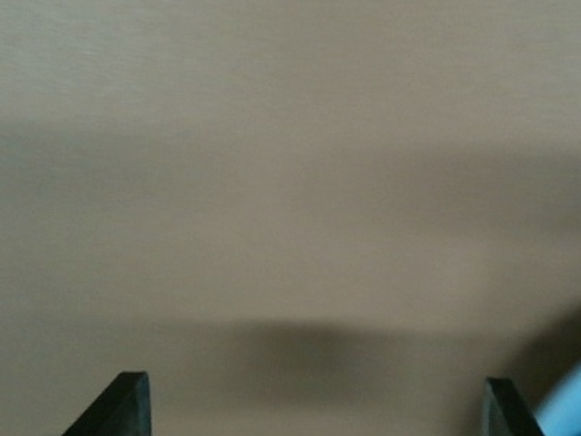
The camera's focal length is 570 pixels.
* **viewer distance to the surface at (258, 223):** 20.7 centimetres.
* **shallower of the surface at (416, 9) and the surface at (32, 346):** The surface at (416, 9).
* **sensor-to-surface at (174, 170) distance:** 20.6 centimetres.
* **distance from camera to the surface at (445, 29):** 18.7 centimetres.
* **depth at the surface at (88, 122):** 20.5 centimetres.
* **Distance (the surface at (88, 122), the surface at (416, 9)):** 12.0 centimetres.
